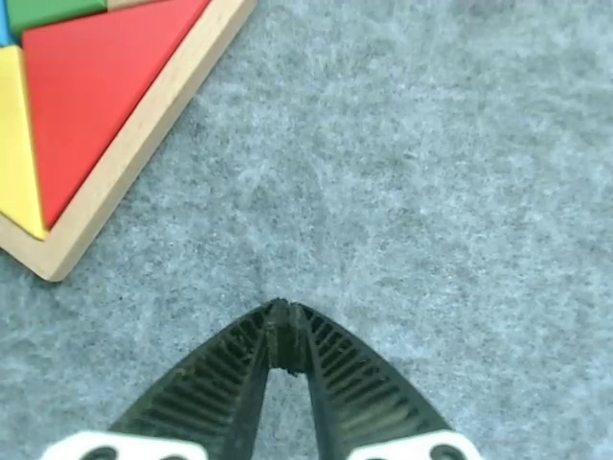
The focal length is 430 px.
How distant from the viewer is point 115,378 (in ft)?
0.47

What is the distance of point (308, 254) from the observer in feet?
0.47

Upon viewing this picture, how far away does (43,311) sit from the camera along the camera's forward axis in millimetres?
148

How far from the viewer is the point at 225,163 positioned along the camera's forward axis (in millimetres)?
148

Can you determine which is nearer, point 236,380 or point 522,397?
point 236,380

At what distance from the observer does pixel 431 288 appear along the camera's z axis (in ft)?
0.46

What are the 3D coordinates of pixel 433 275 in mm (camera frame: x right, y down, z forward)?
(37, 15, 139)

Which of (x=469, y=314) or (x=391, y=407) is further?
(x=469, y=314)

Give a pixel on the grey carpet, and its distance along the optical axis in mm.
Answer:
(431, 191), 142 mm

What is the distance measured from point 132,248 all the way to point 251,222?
0.138ft

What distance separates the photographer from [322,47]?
0.489 feet

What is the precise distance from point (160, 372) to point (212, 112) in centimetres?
9.0

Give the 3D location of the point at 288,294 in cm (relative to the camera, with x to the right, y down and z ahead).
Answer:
(-0.9, 2.1, 14.2)

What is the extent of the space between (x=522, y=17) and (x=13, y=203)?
179 millimetres

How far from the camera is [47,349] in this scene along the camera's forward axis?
14.7 centimetres

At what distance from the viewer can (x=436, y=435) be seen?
0.08 metres

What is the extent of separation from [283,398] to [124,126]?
103 millimetres

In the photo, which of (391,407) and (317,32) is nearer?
(391,407)
